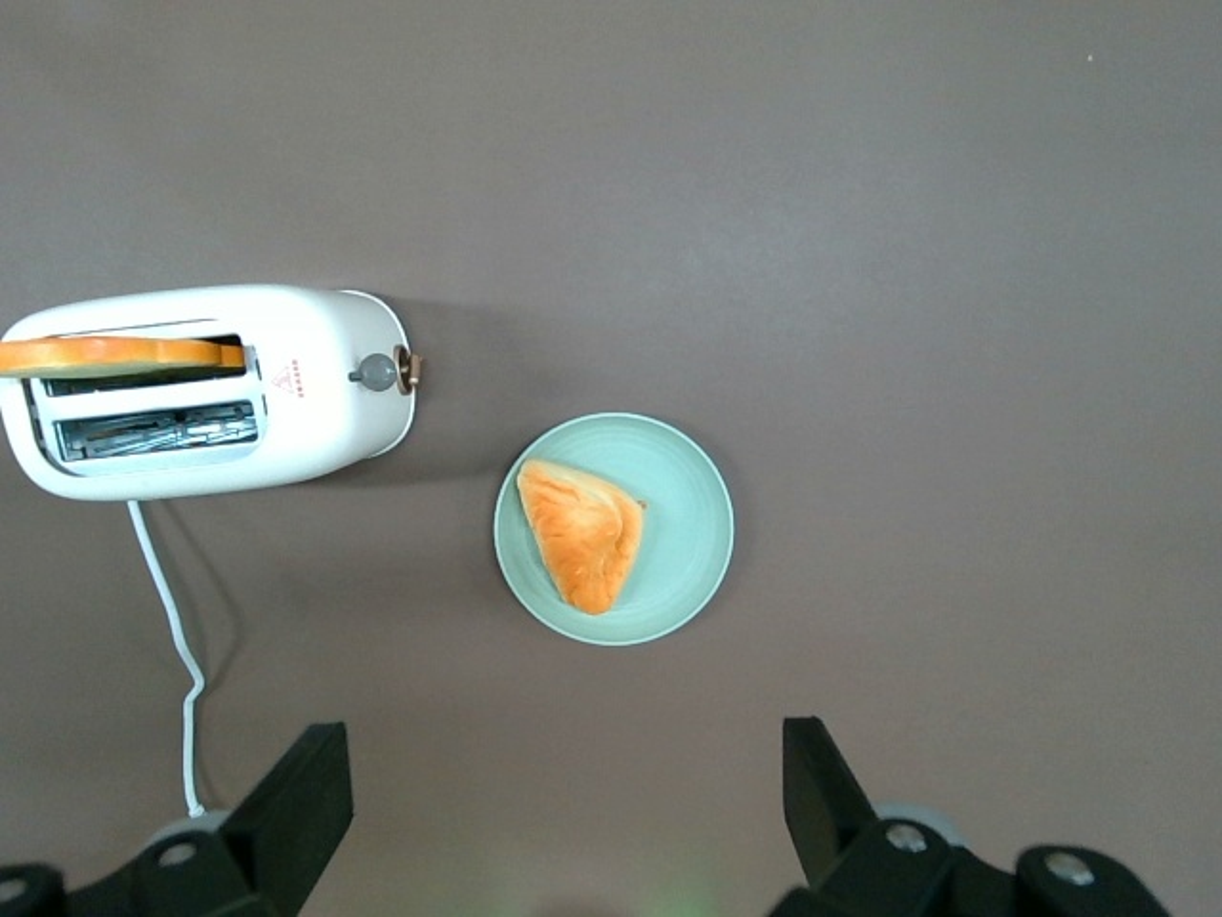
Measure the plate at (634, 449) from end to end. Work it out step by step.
Real span ~ 19.8 cm
Endpoints: (495, 529), (732, 529)
Span in pixels = 732 - 495 = 237 px
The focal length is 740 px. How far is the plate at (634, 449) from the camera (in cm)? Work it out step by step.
Distance from the camera = focal length * real span / span in pixels = 740 * 19.8 / 237 = 61.8 cm
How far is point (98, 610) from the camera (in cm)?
64.6
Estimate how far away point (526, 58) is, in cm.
57.5
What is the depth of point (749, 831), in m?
0.678
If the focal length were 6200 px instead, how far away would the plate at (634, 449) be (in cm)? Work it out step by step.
Distance from the camera = focal length * real span / span in pixels = 6200 * 19.8 / 237 = 518.0 cm
